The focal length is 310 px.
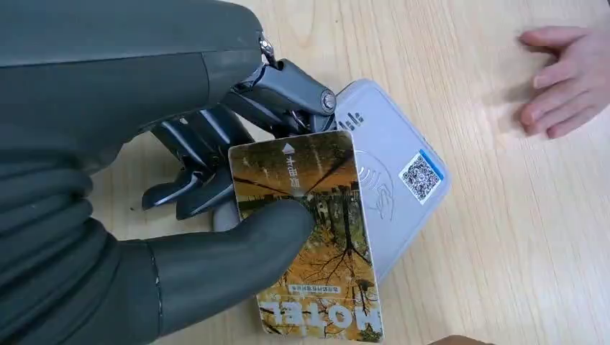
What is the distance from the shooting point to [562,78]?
261 mm

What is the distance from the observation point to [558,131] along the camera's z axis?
0.275m

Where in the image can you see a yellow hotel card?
(332, 248)

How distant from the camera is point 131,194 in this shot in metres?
0.150

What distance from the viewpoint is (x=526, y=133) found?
266 mm

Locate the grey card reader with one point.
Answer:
[392,180]

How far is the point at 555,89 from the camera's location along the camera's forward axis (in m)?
0.261
